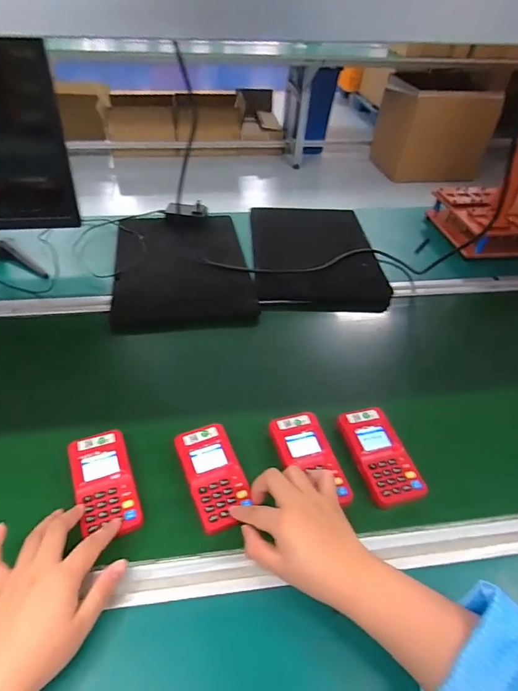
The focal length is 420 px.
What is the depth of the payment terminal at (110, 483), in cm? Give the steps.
Edges: (98, 434), (120, 536)
True span: about 11.7 cm
Apparent span = sqrt((120 - 98)^2 + (536 - 434)^2) = 104 px
Depth = focal length * true span / apparent span = 420 * 11.7 / 104 = 47.2 cm
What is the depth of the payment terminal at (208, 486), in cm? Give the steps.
Edges: (198, 428), (234, 526)
True span: about 12.0 cm
Apparent span = sqrt((234 - 198)^2 + (526 - 428)^2) = 104 px
Depth = focal length * true span / apparent span = 420 * 12.0 / 104 = 48.5 cm
